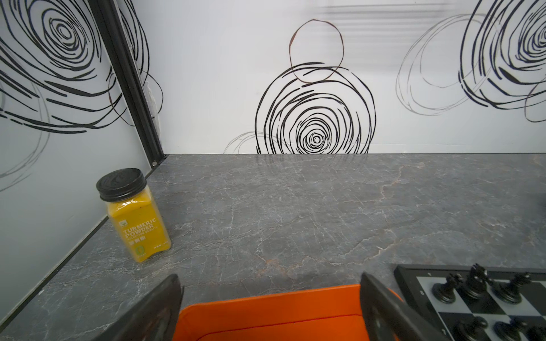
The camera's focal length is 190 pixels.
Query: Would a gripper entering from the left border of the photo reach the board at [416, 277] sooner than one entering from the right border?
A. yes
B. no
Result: B
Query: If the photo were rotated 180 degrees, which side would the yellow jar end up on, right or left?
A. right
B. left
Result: A
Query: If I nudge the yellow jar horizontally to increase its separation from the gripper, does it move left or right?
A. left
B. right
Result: A
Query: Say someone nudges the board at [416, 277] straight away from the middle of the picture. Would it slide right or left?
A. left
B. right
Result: B
